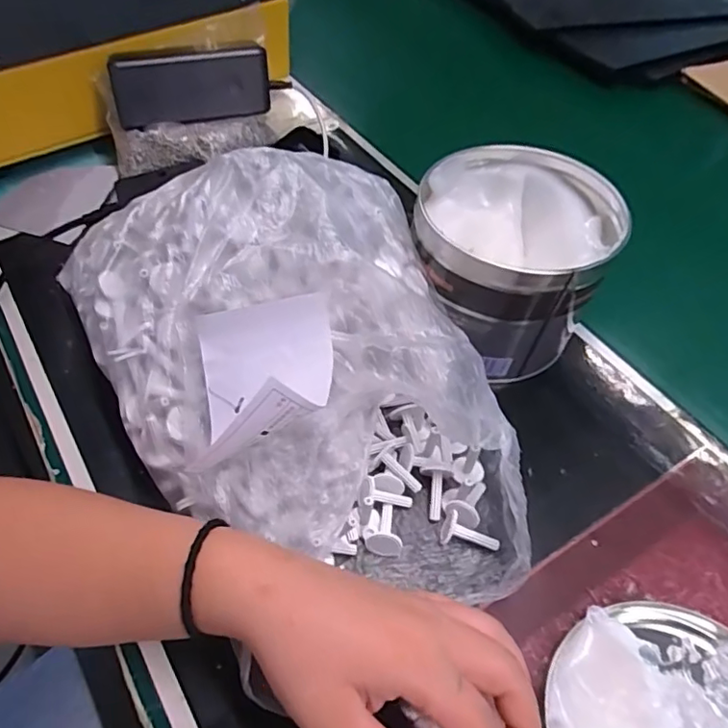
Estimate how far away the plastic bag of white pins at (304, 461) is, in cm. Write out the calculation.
Opposite edges: (244, 149), (474, 604)
Physical size: about 29.7 cm
Size in pixels = sqrt((474 - 244)^2 + (604 - 149)^2) = 510 px
Focal length: about 550 px
Depth = focal length * physical size / size in pixels = 550 * 29.7 / 510 = 32.0 cm
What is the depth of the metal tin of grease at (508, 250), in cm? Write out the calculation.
Opposite edges: (511, 143), (511, 383)
Physical size: about 16.4 cm
Size in pixels = 383 - 143 = 240 px
Depth = focal length * physical size / size in pixels = 550 * 16.4 / 240 = 37.6 cm
